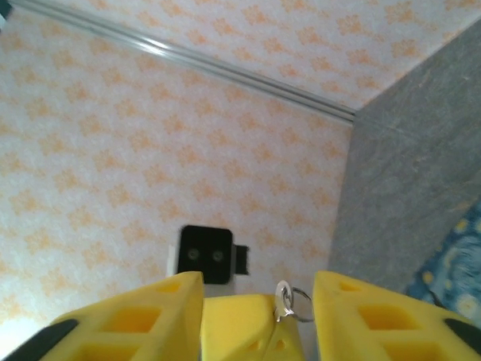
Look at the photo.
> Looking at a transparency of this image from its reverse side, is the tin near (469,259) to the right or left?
left
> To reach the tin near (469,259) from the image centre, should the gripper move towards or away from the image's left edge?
away from
